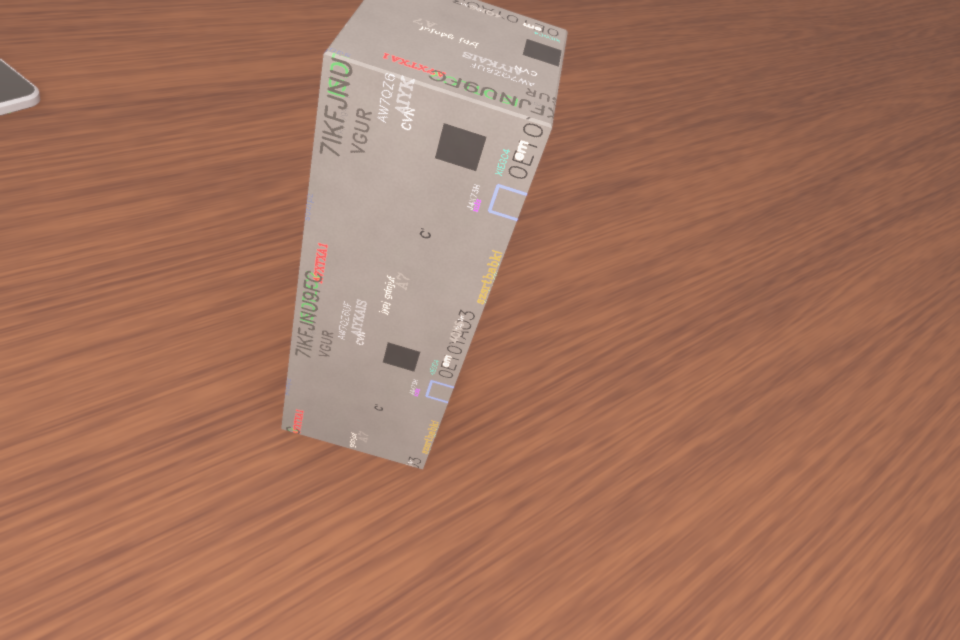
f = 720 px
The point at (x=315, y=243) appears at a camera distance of 25.8 centimetres.
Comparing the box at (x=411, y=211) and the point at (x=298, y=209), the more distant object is the point at (x=298, y=209).
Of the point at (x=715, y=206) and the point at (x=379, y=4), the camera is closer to the point at (x=379, y=4).
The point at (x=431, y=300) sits 26.8 centimetres from the camera.
